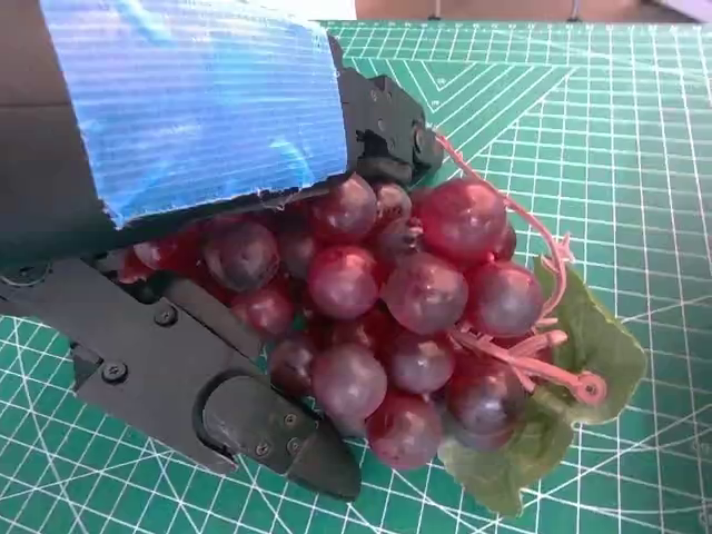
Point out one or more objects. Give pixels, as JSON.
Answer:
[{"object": "green leaf", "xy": [583, 356]}]

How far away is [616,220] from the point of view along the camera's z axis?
153 millimetres

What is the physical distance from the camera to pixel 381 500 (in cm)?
11.2

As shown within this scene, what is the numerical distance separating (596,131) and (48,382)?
0.751 ft

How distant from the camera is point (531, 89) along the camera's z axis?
20.4 centimetres

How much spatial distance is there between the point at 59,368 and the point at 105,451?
1.51 inches

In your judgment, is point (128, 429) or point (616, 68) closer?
point (128, 429)

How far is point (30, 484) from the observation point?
0.126 metres

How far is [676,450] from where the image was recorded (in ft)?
0.361

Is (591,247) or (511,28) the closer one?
(591,247)

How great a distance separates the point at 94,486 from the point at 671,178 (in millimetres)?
219

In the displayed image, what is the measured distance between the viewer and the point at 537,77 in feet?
0.684

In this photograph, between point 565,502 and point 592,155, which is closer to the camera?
point 565,502

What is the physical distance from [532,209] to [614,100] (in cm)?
7.9

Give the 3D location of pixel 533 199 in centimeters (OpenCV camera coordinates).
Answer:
(6.7, -2.6, 16.3)

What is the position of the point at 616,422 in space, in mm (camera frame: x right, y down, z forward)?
(70, 41, 116)

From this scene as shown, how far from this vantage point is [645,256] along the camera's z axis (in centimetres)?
14.4

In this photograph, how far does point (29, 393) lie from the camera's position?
14.4 centimetres
